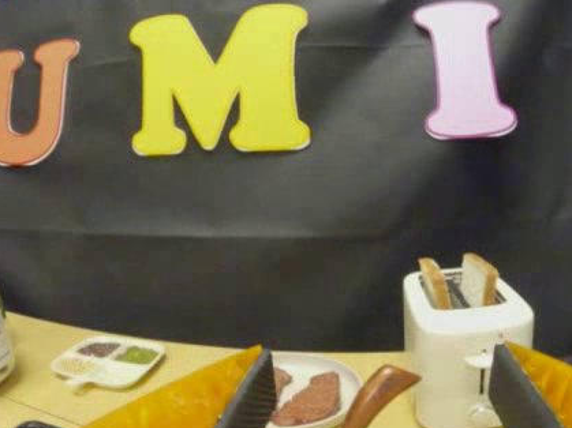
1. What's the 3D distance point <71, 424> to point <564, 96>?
38.2 in.
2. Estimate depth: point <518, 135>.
27.3 in.
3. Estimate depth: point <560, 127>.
26.6 in.
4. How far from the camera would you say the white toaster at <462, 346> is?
14.5 in.
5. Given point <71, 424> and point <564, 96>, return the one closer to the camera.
Point <71, 424>.
